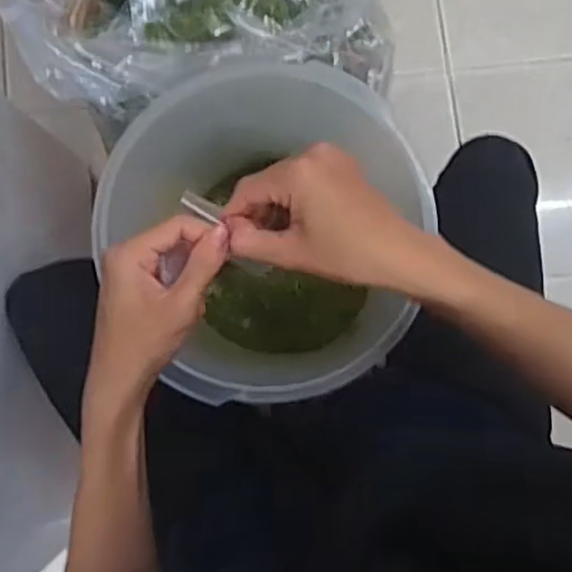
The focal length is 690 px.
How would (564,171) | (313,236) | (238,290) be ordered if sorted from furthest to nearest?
1. (564,171)
2. (238,290)
3. (313,236)

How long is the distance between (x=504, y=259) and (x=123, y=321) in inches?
17.95

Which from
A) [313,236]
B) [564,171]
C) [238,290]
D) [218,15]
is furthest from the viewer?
[564,171]

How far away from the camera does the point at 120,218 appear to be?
1.763ft

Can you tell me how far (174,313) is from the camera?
408 mm

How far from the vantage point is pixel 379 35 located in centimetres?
71.2

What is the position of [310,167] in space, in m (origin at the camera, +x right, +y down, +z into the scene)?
(0.014, -0.066, 0.376)

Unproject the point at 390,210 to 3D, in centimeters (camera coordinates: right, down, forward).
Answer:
(6.2, -4.5, 39.9)

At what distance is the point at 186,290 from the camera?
1.337 feet

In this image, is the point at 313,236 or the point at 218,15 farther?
the point at 218,15

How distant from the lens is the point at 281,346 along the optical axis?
2.442ft

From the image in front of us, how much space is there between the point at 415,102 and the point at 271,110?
2.651 feet

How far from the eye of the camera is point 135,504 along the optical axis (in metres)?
0.42

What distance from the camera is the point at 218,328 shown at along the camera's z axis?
2.538 feet

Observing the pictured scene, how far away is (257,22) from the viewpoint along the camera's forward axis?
0.66 m

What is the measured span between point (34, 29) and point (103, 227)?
0.17 metres

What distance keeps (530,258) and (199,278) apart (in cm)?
44.4

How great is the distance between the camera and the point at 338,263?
15.05 inches

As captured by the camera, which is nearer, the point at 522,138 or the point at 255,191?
the point at 255,191

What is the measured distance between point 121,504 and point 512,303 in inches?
10.09

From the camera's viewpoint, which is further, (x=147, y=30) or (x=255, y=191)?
(x=147, y=30)

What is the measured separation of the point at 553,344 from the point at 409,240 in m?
0.11

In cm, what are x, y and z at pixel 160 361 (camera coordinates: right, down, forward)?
(-7.2, 4.3, 41.0)
